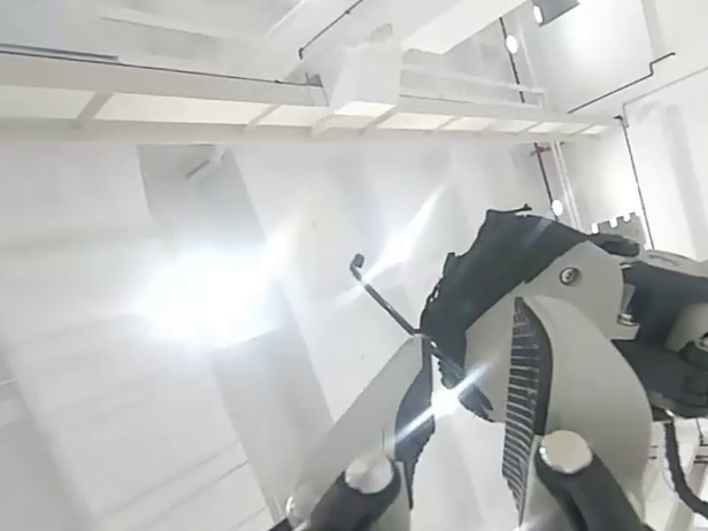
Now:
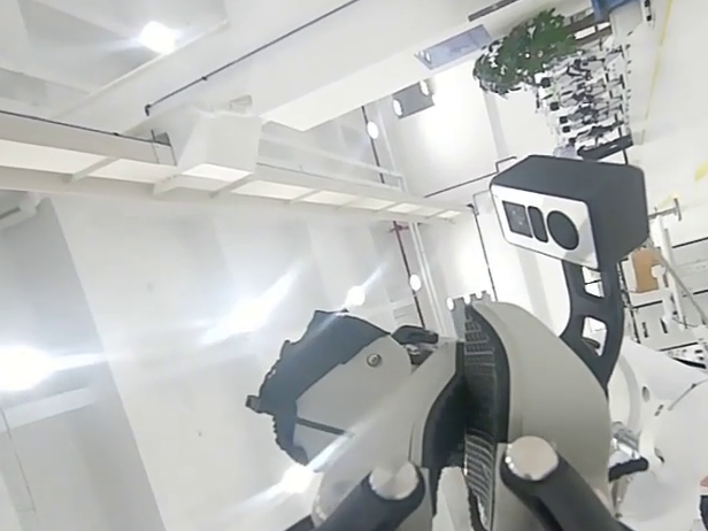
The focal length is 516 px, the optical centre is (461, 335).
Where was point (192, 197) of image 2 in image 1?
[344, 135]
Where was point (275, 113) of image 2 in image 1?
[414, 38]
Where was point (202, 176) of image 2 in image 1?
[351, 114]
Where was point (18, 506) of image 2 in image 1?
[231, 412]
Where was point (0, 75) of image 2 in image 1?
[184, 38]
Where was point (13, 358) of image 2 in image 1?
[216, 291]
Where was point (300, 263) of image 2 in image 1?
[443, 194]
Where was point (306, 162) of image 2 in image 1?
[446, 88]
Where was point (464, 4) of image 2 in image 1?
out of view
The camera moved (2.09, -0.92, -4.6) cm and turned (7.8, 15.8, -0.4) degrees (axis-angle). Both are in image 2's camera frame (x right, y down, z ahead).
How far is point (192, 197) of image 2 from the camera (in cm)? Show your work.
Match in image 1: (344, 135)
Lens distortion: small
Corrected for the turn = (344, 135) rotated by (-7.8, -15.8, 0.4) degrees = (191, 195)
Disparity in y = 195 - 197 = -2 px, too small to triangulate
Estimated depth ~ 538.8 cm
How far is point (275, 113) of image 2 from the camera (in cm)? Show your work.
Match in image 1: (414, 38)
Lens distortion: small
Corrected for the turn = (414, 38) rotated by (-7.8, -15.8, 0.4) degrees = (273, 110)
Disparity in y = 110 - 113 = -3 px, too small to triangulate
Estimated depth ~ 572.4 cm
